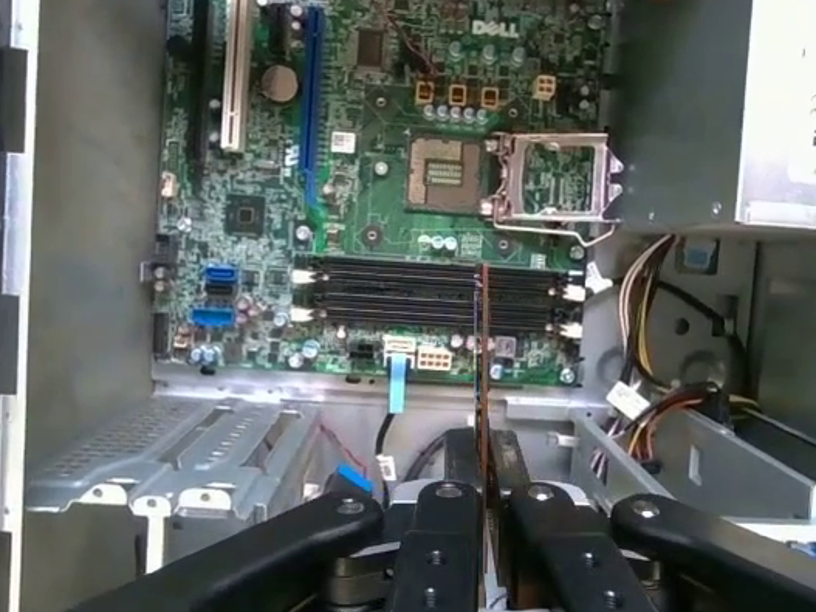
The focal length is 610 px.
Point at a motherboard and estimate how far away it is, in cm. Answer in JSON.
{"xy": [363, 112], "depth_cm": 34.1}
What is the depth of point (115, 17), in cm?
28.4
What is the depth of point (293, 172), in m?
0.341
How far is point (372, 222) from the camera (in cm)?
34.5
